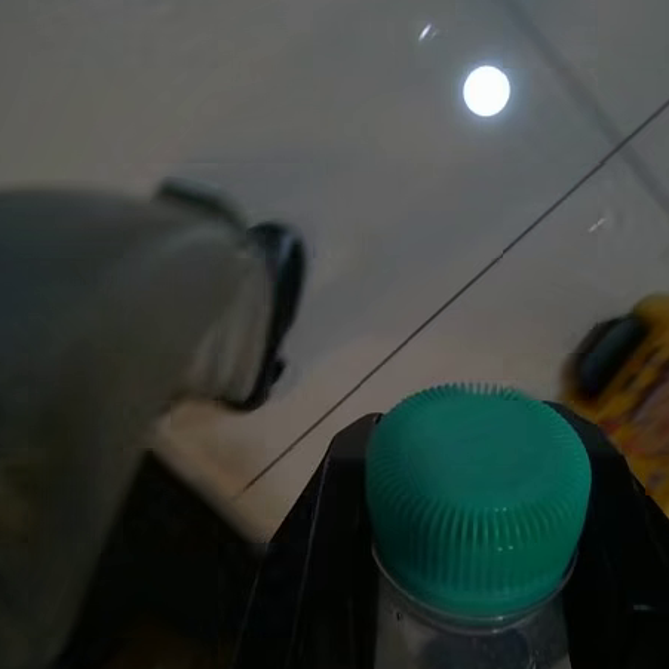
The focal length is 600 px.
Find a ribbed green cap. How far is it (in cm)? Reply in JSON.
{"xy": [478, 470], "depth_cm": 6.8}
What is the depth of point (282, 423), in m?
0.644
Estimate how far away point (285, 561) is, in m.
0.067
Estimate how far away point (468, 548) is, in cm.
6.4
